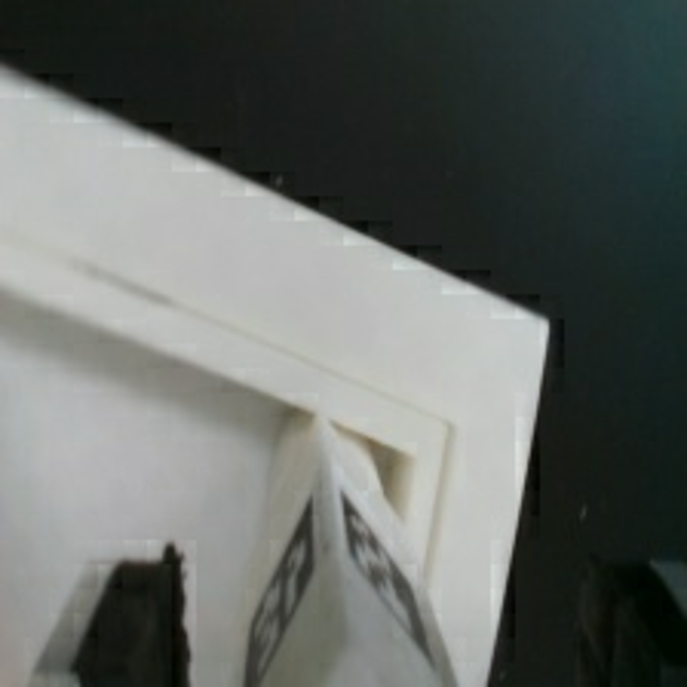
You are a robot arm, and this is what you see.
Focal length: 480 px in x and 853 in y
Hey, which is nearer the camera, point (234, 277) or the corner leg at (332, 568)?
The corner leg at (332, 568)
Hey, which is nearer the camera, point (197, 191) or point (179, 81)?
Point (197, 191)
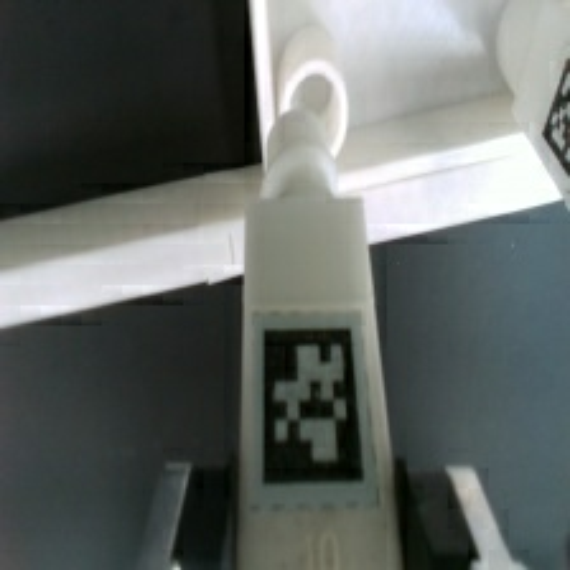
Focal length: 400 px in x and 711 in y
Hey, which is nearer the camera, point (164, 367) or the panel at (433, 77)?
The panel at (433, 77)
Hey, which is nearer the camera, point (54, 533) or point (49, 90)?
Point (49, 90)
